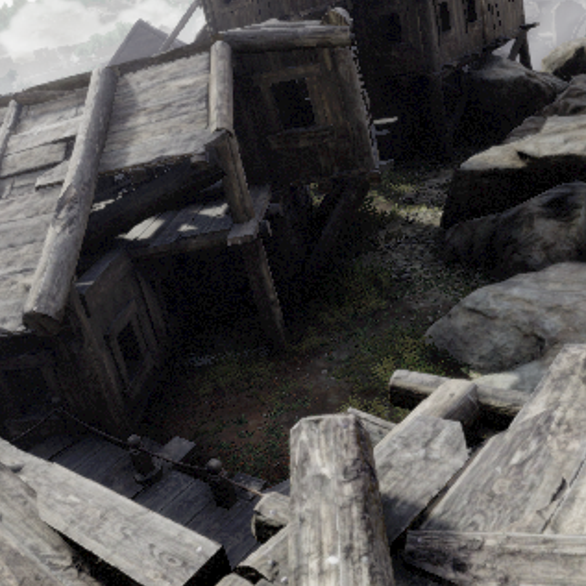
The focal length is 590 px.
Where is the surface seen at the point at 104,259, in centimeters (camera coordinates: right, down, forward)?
(-344, -60, 1049)

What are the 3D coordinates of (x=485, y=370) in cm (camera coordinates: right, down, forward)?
(304, 125, 973)

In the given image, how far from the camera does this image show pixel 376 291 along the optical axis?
12.5m

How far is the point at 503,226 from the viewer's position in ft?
42.3

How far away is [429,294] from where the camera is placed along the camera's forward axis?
12.7m

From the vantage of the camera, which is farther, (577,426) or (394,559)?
(577,426)

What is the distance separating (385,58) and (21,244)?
1574cm

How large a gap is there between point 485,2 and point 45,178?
1961 centimetres

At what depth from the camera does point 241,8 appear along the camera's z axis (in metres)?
20.9

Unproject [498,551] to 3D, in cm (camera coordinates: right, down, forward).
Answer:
(90, 115, 267)

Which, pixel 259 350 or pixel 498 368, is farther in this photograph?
pixel 259 350

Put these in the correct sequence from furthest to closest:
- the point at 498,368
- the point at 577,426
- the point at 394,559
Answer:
the point at 498,368, the point at 577,426, the point at 394,559

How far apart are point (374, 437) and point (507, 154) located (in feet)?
39.7

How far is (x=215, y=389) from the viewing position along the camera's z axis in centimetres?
1098

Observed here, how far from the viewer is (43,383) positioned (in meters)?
12.7

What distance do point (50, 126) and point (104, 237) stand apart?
2.51 metres

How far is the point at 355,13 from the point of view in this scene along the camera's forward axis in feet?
68.2

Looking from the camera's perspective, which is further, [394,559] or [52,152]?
[52,152]

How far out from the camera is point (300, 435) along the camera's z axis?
300cm

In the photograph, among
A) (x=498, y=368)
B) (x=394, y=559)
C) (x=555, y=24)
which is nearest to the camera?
(x=394, y=559)

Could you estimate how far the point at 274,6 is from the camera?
793 inches

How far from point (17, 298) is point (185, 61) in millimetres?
5718

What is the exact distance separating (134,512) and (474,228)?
11639mm
